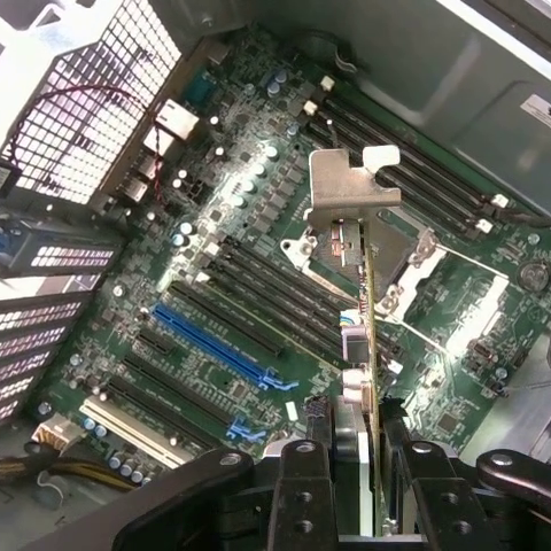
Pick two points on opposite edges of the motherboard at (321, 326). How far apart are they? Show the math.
True size ≈ 29.5 cm
Edges: (127, 212), (481, 420)
Apparent size = √((481 - 127)² + (420 - 212)²) = 411 px
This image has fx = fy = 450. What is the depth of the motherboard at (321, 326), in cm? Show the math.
Depth = focal length × true size / apparent size = 450 × 29.5 / 411 = 32.3 cm
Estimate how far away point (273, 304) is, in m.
0.320
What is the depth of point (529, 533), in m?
0.097
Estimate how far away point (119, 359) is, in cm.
32.3
